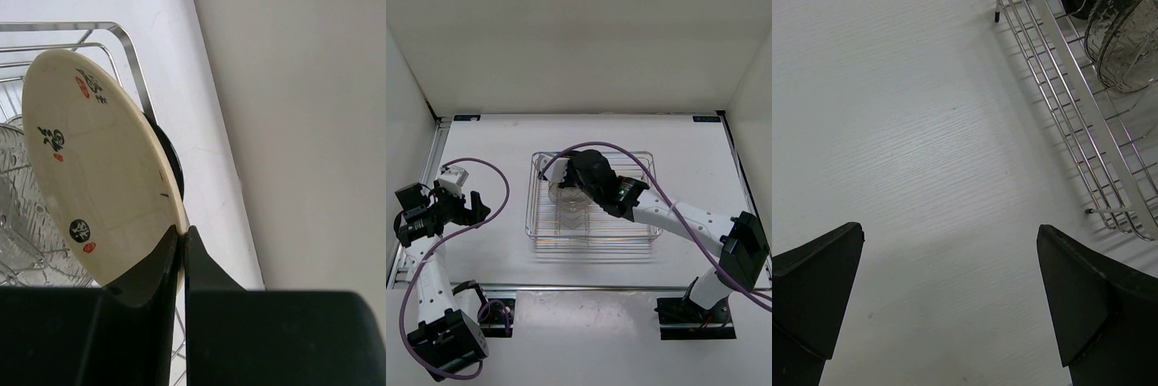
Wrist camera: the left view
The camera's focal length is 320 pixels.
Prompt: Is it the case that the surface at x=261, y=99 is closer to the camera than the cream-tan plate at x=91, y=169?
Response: No.

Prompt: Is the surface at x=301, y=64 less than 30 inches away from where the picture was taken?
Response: Yes.

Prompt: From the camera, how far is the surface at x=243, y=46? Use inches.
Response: 21 inches.

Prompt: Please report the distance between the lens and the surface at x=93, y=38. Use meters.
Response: 0.40 meters.

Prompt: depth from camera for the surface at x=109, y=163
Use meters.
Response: 0.18 meters.

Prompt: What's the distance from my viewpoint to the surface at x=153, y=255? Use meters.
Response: 0.10 meters.

